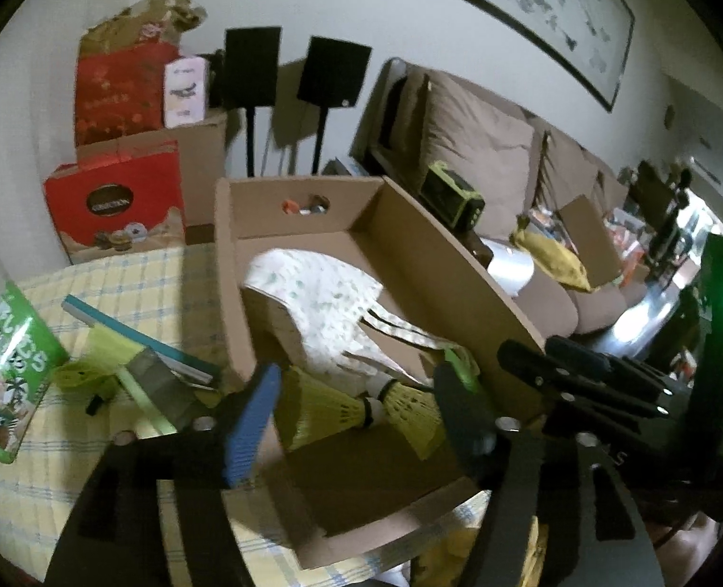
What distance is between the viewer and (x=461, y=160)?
0.79m

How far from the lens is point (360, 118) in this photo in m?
0.90

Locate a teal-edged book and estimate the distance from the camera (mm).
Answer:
(134, 341), 217 mm

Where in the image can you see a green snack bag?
(11, 364)

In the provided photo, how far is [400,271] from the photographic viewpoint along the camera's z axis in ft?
1.22

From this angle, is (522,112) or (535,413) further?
(522,112)

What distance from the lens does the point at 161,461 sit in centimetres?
5.7

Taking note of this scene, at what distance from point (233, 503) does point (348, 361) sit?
0.15 m

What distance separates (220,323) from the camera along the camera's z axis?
0.865 ft

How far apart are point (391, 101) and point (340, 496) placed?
1.08m

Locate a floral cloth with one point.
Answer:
(319, 293)

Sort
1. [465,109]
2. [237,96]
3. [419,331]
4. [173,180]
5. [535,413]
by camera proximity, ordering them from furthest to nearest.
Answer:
[465,109] > [237,96] > [173,180] > [419,331] > [535,413]

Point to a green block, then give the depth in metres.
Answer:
(153, 393), 0.172 metres

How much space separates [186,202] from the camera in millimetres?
556

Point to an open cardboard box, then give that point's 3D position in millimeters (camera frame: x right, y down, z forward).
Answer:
(433, 270), at (80, -26, 317)

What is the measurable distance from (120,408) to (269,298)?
0.17 metres

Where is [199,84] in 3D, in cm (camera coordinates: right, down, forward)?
(-33.0, -43.8, 42.3)

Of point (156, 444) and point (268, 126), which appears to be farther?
point (268, 126)

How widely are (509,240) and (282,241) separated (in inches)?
34.31

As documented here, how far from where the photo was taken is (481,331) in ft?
0.83

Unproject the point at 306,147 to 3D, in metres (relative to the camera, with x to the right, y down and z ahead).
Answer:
(-0.185, -0.501, 0.909)

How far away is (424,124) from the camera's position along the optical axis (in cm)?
80.6
